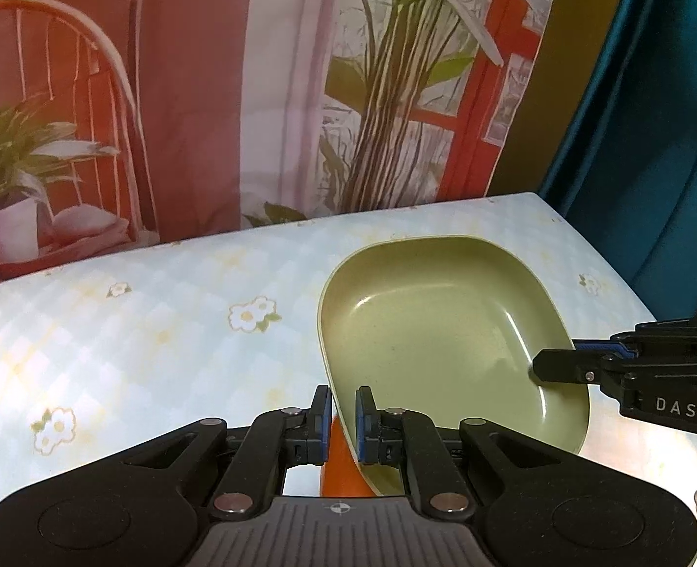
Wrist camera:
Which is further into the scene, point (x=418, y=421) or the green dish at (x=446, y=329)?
green dish at (x=446, y=329)
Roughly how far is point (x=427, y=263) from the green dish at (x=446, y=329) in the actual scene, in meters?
0.040
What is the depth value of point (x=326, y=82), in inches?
13.4
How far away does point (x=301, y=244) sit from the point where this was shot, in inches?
15.1
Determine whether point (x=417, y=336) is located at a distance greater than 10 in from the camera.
No.
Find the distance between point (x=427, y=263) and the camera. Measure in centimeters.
21.2
